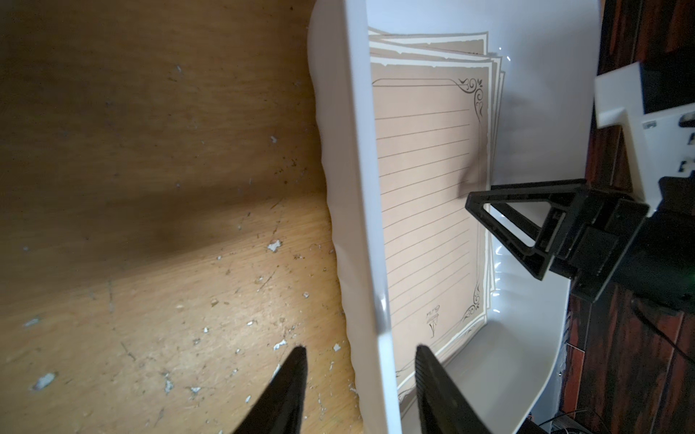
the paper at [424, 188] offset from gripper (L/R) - Right by 0.056 metres.
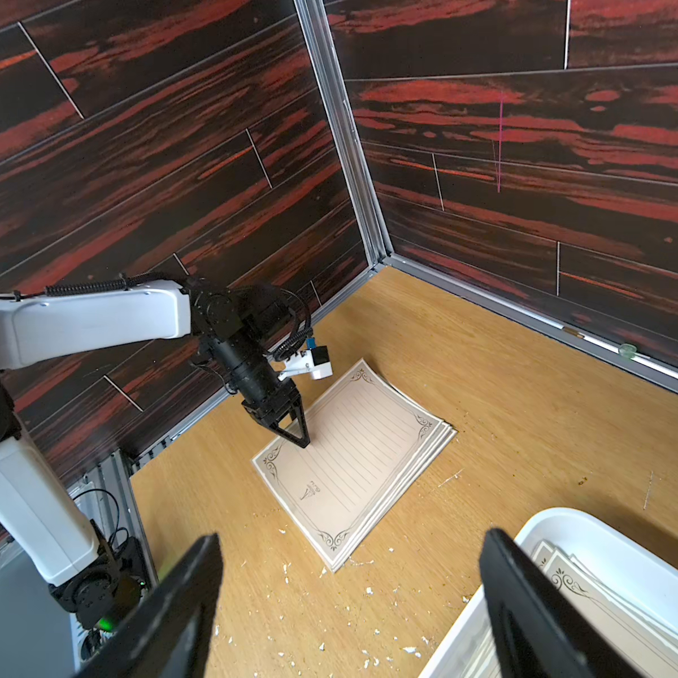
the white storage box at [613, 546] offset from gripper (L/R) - Right by 0.275 metres.
